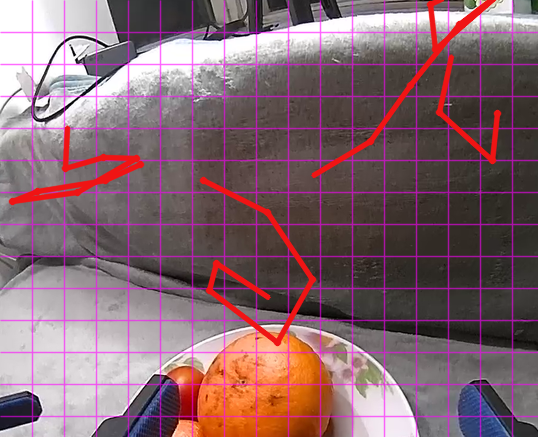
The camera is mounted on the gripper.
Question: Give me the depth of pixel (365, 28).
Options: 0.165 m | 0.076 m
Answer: 0.165 m

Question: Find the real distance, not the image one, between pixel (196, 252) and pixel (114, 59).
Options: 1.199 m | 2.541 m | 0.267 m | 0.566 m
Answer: 0.267 m

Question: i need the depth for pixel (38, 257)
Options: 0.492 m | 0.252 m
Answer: 0.492 m

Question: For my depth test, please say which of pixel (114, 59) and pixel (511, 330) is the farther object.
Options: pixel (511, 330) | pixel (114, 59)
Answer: pixel (114, 59)

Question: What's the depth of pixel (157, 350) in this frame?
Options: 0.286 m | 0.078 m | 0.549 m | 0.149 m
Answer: 0.286 m

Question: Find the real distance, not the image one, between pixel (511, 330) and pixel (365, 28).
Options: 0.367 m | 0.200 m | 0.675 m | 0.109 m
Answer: 0.200 m

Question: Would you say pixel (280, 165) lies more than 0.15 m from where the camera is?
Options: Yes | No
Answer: Yes

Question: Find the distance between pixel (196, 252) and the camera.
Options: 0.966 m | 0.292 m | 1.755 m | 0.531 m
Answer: 0.292 m

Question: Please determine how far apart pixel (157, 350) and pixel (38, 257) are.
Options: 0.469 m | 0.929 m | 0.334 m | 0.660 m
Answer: 0.334 m

